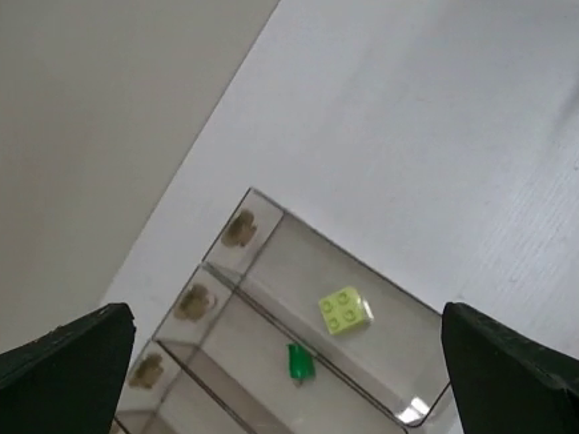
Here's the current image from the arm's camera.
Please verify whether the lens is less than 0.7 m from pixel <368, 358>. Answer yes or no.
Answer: yes
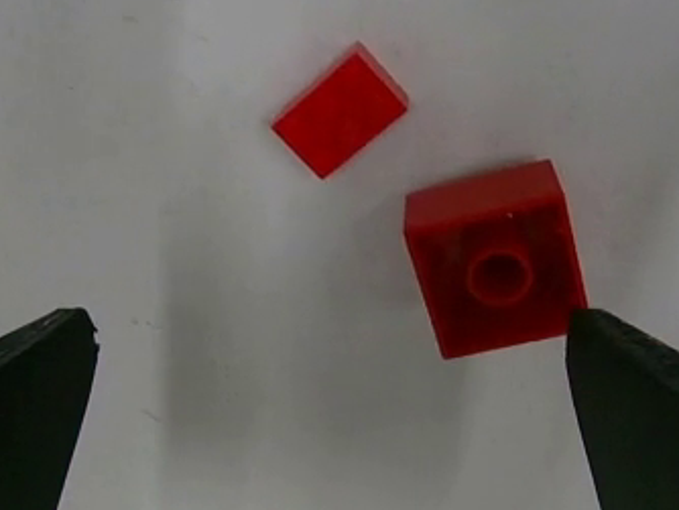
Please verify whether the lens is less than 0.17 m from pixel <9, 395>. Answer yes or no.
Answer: yes
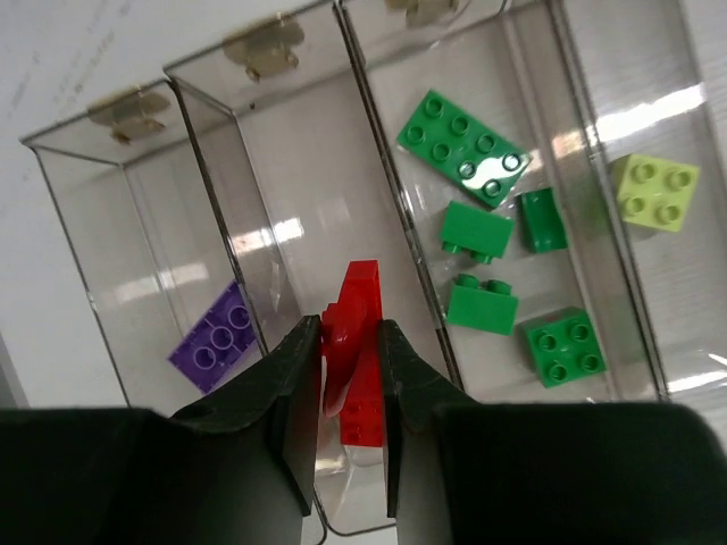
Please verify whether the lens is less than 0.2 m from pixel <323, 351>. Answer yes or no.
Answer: yes
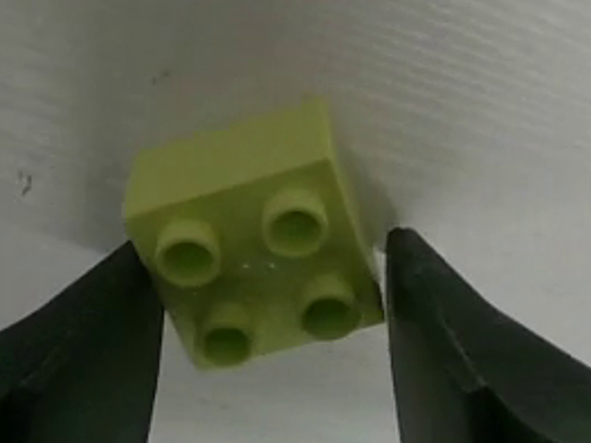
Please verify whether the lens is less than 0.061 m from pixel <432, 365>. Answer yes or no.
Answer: no
